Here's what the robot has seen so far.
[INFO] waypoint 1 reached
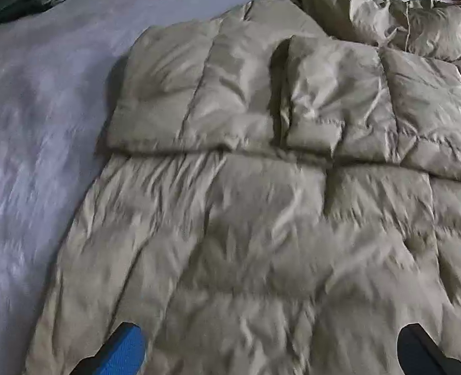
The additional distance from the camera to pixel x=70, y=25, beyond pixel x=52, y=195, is 13.6 cm.
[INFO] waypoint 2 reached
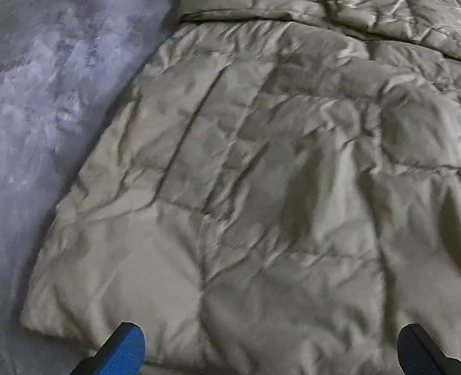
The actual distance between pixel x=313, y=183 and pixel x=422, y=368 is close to 12.8 cm.
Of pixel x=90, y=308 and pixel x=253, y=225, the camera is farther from pixel x=253, y=225.
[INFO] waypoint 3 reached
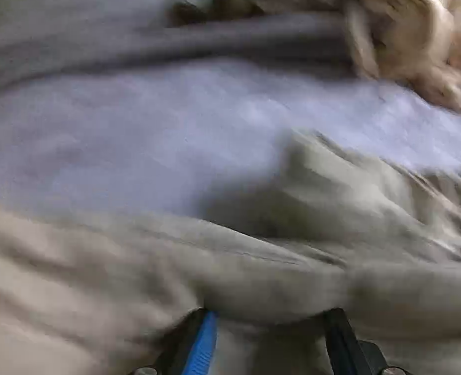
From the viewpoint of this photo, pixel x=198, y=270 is 12.3 cm away.
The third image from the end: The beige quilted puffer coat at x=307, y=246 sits 18.4 cm from the camera.
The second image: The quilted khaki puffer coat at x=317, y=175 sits 18.2 cm from the camera.
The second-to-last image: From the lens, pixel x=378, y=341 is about 13.0 cm away.
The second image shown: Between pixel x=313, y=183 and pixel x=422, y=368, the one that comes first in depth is pixel x=422, y=368.
